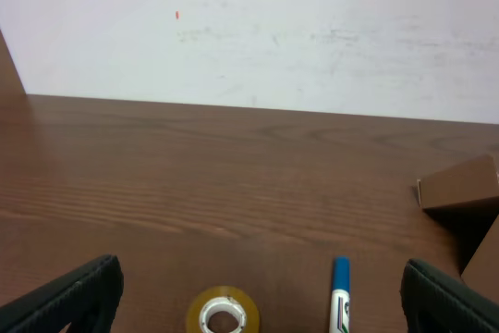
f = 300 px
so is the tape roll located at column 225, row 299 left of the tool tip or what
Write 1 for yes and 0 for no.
1
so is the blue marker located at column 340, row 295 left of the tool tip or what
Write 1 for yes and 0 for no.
0
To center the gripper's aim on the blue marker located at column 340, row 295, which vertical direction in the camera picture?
down
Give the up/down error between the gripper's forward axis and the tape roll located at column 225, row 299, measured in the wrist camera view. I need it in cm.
12.8 down
